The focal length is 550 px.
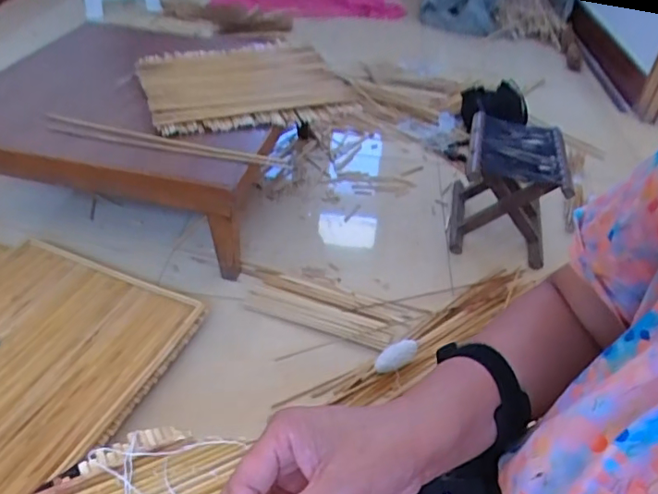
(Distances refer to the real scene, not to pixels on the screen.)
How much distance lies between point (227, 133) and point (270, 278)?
11.62 inches

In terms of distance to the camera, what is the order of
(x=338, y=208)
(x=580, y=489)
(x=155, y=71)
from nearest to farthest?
(x=580, y=489) < (x=155, y=71) < (x=338, y=208)

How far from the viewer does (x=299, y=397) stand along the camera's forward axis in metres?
0.881

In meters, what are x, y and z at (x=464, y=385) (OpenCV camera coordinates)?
(0.085, 0.086, 0.341)

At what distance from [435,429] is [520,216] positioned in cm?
97.2

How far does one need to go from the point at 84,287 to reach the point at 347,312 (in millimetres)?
469

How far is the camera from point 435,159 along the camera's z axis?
1.505 metres

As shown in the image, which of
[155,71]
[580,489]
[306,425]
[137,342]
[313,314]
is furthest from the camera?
[155,71]

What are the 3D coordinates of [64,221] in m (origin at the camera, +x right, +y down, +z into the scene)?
(-0.533, -0.051, 1.099)

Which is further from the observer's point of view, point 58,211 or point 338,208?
point 338,208

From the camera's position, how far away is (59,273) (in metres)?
0.984

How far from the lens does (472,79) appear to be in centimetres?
193.4

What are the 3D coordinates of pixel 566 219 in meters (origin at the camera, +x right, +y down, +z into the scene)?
(0.553, -0.064, 1.275)

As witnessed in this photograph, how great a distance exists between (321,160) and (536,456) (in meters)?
1.199

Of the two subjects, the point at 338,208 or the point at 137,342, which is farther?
the point at 338,208

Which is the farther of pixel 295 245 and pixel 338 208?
pixel 338 208

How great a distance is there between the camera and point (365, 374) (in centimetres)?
89.6

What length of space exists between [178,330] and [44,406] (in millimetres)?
218

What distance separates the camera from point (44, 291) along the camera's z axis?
941 millimetres

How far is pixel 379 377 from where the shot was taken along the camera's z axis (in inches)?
35.33

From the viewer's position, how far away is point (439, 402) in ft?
1.059

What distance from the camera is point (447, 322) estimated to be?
1017mm

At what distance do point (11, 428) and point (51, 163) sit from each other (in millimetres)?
441
